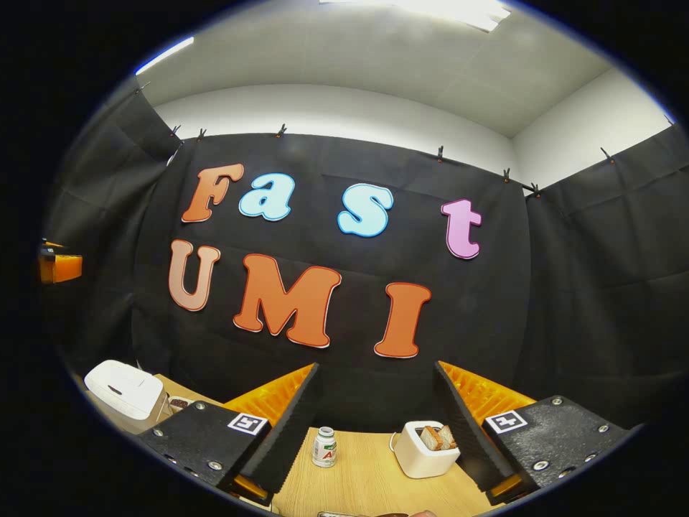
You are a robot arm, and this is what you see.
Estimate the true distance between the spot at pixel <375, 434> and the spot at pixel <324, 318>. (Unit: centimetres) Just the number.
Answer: 56.3
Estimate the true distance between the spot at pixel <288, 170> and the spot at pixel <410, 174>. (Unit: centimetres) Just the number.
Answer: 53.2
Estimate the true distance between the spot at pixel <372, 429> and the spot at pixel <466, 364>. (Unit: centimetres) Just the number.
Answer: 47.1
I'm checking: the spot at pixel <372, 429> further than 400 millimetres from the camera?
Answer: yep
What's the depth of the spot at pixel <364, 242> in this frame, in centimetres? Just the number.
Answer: 83.7
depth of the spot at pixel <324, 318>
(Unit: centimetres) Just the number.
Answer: 77.0
